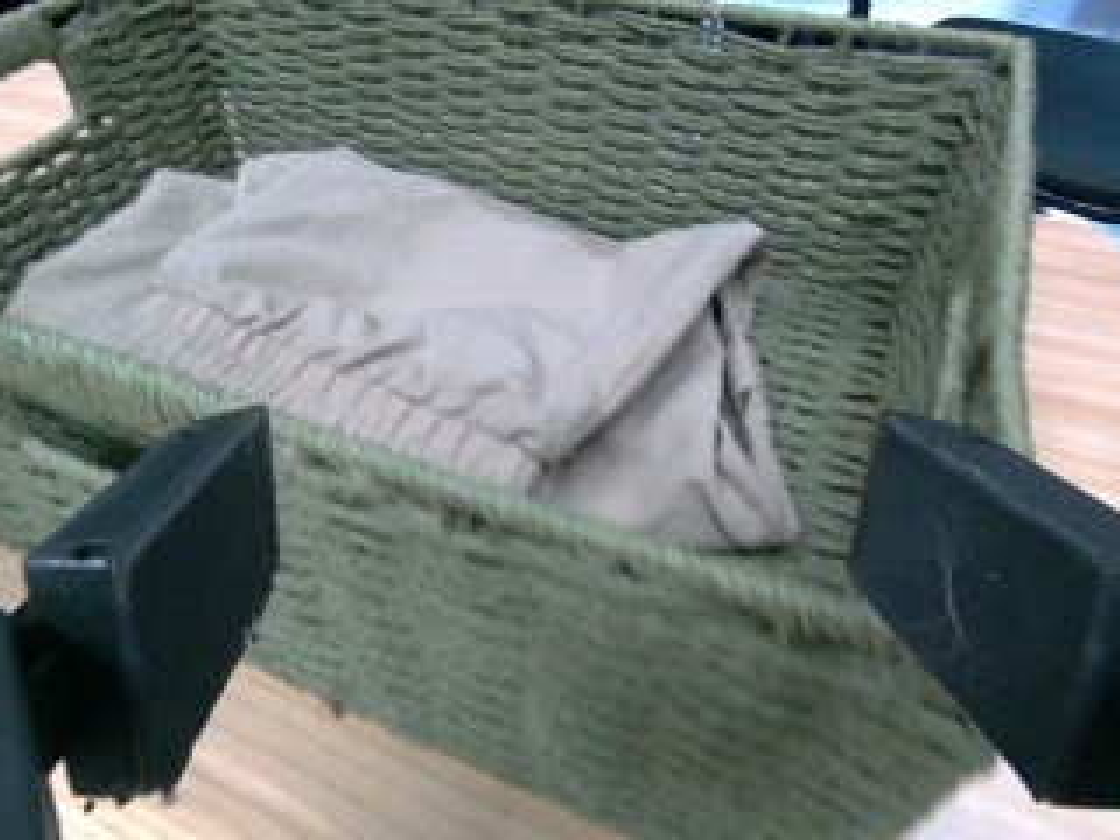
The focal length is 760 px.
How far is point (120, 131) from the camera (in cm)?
37.6
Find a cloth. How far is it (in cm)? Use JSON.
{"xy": [449, 330], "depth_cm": 28.1}
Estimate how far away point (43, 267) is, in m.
0.31
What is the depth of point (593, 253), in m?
0.35
